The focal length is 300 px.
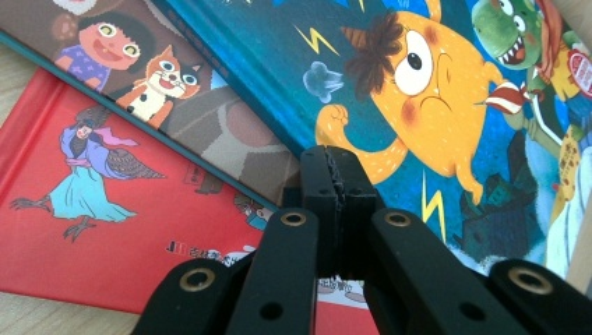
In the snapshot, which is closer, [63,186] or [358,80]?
[63,186]

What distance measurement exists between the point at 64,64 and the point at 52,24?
0.045ft

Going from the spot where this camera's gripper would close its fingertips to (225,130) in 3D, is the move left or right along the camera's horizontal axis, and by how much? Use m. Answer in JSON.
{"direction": "left", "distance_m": 0.034}

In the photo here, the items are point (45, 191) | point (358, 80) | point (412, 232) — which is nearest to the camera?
point (412, 232)

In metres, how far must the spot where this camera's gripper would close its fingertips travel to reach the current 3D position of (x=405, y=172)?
0.033

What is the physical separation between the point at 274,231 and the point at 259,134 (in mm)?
49

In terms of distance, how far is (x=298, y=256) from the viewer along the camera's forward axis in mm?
61

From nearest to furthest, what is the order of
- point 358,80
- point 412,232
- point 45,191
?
point 412,232, point 45,191, point 358,80

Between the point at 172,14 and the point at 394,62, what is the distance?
87 millimetres

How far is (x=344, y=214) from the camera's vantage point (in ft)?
0.258

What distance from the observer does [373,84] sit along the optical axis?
0.117m

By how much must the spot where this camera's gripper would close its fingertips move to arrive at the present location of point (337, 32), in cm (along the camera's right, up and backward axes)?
(0.5, 5.2, 0.0)

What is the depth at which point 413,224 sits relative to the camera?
0.071 m

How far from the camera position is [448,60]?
5.92 inches

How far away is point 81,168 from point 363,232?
0.287 feet

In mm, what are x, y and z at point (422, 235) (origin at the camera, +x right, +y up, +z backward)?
(28, -15, -67)

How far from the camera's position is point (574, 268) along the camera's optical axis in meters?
0.193

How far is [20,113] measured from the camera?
3.61 inches

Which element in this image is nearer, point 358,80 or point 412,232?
point 412,232

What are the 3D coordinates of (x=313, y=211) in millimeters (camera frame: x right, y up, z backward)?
(4, -11, -78)

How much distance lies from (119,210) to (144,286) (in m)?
0.025

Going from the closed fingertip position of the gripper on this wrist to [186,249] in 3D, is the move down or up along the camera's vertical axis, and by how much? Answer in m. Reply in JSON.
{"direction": "down", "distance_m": 0.025}

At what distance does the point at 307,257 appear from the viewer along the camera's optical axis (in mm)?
60

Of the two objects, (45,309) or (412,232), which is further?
(45,309)

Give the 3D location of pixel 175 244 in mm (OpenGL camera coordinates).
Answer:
(-39, -25, -99)

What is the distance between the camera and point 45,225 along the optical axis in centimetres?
8.7
